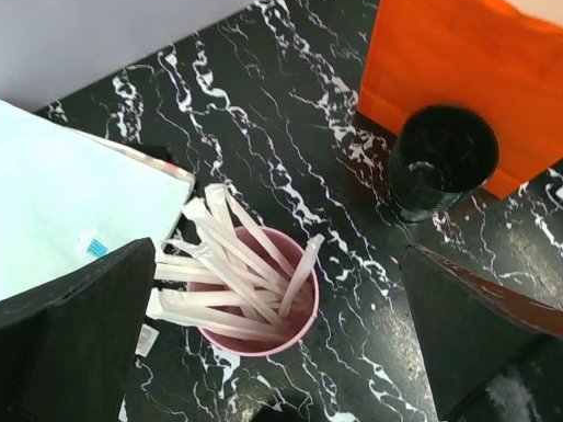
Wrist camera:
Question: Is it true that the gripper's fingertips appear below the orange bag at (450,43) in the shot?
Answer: Yes

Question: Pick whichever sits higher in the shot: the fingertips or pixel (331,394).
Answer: The fingertips

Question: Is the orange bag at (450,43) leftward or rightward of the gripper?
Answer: Right

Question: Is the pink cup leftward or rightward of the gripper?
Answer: Left

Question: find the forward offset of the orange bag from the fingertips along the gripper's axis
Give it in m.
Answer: About 0.239 m

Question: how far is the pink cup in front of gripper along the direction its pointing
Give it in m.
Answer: About 0.053 m

